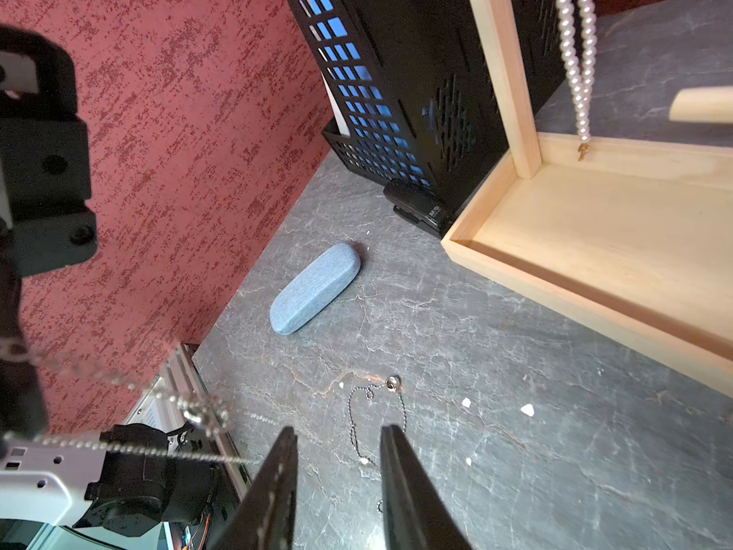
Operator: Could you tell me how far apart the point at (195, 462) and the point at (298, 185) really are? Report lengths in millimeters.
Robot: The distance is about 531 mm.
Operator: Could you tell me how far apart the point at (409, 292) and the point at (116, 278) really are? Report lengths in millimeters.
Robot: The distance is about 512 mm.
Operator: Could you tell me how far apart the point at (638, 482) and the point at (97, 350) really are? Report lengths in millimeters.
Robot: The distance is about 735 mm.
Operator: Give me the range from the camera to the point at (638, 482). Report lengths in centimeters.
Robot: About 22.3 cm.
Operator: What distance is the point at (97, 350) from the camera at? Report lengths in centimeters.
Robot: 52.2 cm or so.
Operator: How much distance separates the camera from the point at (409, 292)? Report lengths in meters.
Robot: Approximately 0.384 m.
